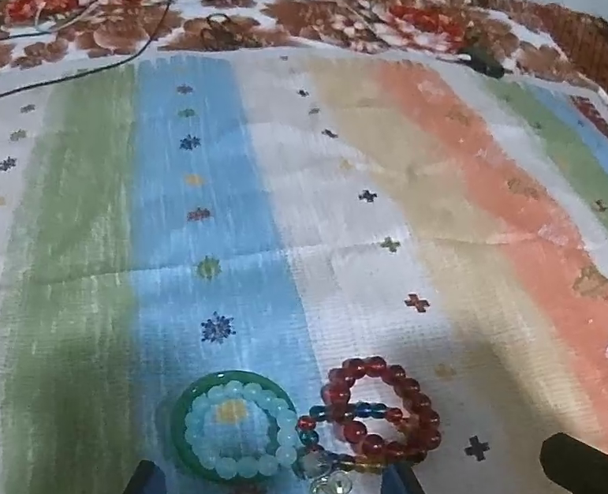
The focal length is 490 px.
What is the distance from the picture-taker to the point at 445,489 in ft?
0.81

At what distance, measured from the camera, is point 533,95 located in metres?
0.72

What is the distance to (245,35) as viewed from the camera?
2.286 feet

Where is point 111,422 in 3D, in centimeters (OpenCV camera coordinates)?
(-11.2, 9.8, 25.0)

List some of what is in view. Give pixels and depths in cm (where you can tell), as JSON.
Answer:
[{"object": "pale blue bead bracelet", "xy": [234, 425]}, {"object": "clear pendant", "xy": [330, 487]}, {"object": "red bead bracelet", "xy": [384, 413]}, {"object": "striped bedspread", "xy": [538, 275], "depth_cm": 38.9}, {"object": "green bangle", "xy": [184, 444]}]

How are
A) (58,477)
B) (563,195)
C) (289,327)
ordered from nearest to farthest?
1. (58,477)
2. (289,327)
3. (563,195)

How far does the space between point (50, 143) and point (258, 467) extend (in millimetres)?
392

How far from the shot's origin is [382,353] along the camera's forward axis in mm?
309

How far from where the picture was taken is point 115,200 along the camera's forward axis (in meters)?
0.39

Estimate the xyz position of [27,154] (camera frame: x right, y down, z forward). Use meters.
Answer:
(-0.277, -0.109, 0.436)

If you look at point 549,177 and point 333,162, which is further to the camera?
point 549,177

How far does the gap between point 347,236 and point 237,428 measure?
182 mm

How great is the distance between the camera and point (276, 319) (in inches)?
12.58

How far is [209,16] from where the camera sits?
0.72 metres

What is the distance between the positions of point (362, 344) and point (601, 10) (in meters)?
1.22

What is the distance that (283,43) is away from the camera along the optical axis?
69.0cm

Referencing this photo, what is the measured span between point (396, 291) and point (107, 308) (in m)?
0.20
